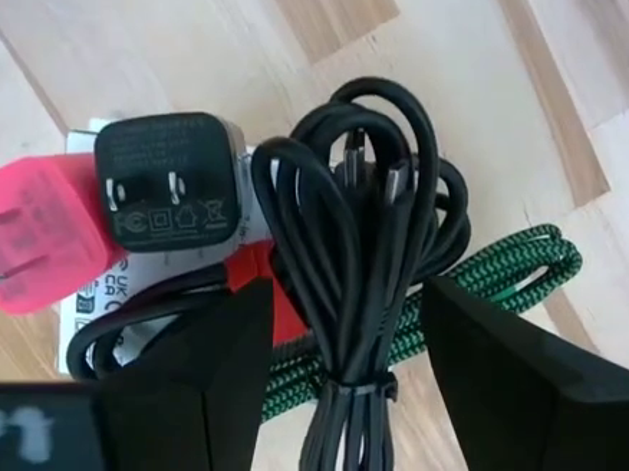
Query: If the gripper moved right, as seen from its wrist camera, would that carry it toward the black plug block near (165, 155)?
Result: No
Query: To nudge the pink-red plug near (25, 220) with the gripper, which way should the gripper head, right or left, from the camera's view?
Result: Left
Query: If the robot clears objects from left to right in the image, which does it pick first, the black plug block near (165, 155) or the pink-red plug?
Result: The pink-red plug
